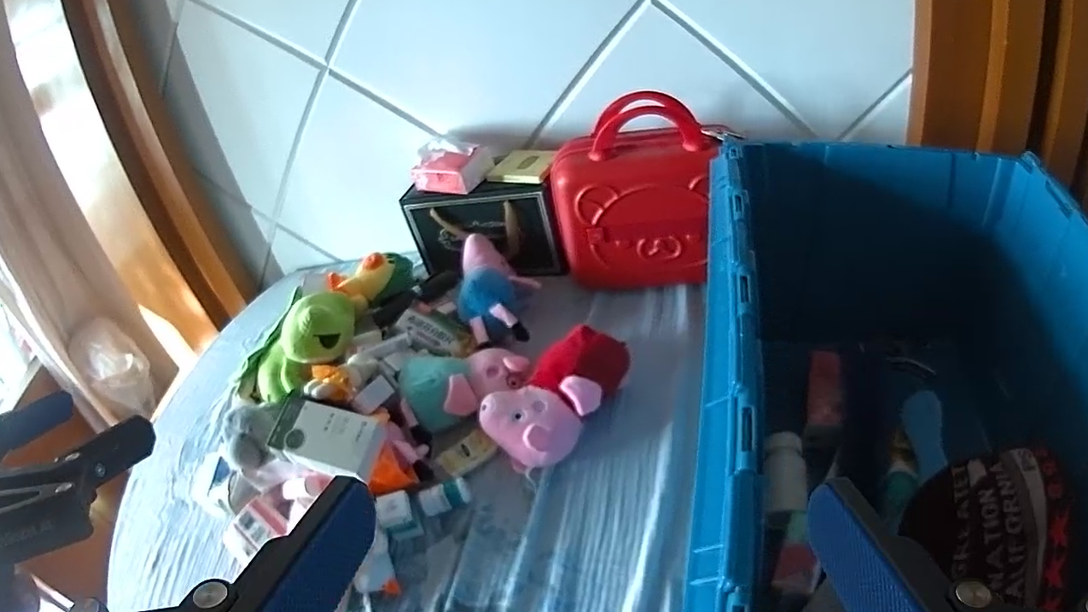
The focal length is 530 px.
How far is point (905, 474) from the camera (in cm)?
49.0
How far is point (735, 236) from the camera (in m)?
0.404
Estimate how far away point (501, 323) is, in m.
0.768
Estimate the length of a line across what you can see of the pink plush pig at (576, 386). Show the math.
Real size ≈ 20.1 cm
Endpoints: (500, 446), (626, 348)
Size in pixels = √((626 - 500)² + (446 - 348)²) = 160 px
